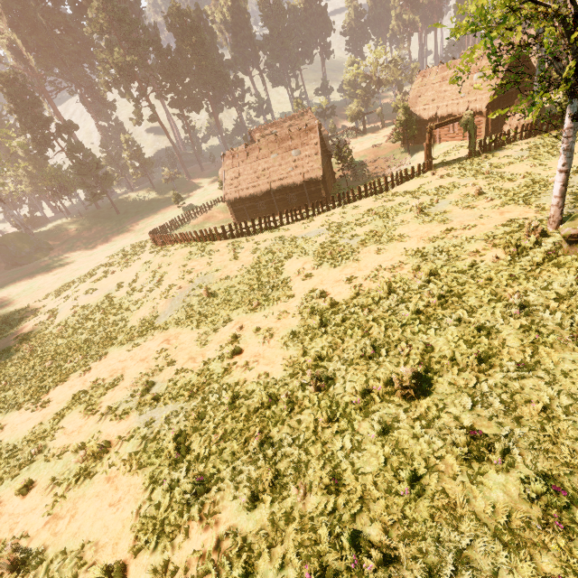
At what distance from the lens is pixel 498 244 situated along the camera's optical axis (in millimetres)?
12023

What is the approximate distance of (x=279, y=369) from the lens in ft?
35.2

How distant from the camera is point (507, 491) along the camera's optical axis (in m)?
4.67

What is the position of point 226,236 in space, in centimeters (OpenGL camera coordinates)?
(-528, 444, -2430)

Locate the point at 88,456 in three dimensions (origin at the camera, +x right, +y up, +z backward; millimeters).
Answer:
(-6839, -5702, -9836)

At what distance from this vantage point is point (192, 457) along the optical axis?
8.13m

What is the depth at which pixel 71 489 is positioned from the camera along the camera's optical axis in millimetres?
8930

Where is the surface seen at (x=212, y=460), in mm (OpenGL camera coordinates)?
(-2073, -4650, -7852)

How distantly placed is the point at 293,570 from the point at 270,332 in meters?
9.03

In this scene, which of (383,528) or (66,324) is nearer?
(383,528)

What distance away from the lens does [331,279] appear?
619 inches

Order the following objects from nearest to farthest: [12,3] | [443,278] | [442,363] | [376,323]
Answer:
[442,363]
[376,323]
[443,278]
[12,3]

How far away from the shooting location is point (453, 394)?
21.9 ft

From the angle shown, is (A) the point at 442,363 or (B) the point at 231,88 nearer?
(A) the point at 442,363

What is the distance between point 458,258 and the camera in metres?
12.5

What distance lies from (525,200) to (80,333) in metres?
27.9

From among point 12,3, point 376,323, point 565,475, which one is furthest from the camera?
point 12,3

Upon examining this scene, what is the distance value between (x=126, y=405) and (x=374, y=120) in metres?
78.7

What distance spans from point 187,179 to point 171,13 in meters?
32.3

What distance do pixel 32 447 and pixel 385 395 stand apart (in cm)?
1352

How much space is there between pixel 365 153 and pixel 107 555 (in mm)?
50292

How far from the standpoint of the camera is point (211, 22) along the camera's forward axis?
2709 inches

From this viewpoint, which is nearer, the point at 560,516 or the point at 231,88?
the point at 560,516
